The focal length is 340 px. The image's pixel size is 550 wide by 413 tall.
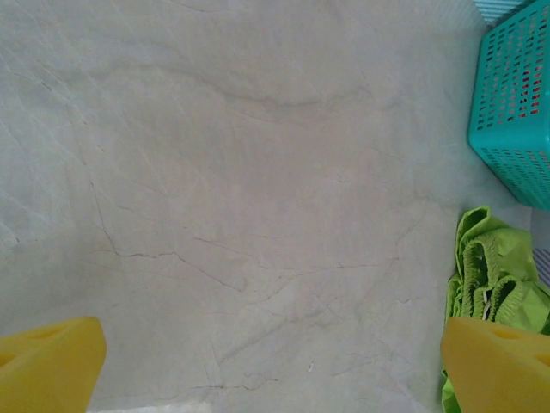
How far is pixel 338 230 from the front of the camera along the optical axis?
0.313m

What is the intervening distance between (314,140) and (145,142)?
14.7cm

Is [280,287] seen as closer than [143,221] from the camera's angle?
No

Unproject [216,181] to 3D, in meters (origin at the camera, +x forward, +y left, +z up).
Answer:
(0.234, 0.037, 0.018)

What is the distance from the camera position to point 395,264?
37.3cm

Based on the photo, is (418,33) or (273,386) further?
(418,33)

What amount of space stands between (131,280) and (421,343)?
0.361 m

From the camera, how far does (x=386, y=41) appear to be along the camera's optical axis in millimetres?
367

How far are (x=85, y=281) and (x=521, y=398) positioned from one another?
191 millimetres

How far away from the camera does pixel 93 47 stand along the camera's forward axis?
0.612 ft

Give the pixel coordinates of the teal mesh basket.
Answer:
(516, 103)

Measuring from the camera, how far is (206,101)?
23.0 cm

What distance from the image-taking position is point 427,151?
420 mm

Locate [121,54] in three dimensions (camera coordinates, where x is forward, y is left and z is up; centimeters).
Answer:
(19.6, 8.7, 8.9)

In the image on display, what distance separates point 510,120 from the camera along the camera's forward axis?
434mm

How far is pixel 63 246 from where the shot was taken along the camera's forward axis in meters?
0.177

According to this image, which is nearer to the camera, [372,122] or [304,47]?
[304,47]

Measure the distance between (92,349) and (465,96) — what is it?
563mm
